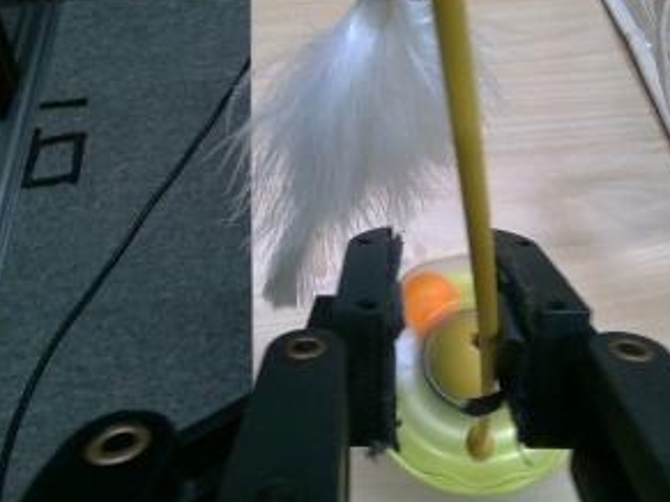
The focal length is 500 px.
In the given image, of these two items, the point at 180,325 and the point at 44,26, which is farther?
the point at 44,26

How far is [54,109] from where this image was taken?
1168 mm

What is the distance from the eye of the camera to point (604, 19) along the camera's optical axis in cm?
29.9

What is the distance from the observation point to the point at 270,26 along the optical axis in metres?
0.322

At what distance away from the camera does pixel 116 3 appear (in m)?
1.280

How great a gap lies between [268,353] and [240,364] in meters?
0.867

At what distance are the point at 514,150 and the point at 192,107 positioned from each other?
99.1cm

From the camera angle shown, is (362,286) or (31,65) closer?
(362,286)

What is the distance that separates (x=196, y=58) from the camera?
1.188 metres

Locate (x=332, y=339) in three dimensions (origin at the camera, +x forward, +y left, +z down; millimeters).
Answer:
(75, 0, 13)

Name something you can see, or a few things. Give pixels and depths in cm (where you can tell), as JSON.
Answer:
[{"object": "white feather tuft", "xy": [351, 118]}, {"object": "orange ball", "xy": [429, 295], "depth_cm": 19.2}]

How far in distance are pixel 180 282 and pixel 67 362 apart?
0.230 metres

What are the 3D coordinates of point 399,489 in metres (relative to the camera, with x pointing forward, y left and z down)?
(0.212, -0.028, 0.102)

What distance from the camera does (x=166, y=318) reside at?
0.951 meters

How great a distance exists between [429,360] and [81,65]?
1286mm

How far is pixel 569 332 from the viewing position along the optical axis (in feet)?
0.241

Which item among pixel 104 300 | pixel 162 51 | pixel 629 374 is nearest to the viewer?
pixel 629 374

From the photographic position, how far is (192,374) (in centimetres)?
90.9
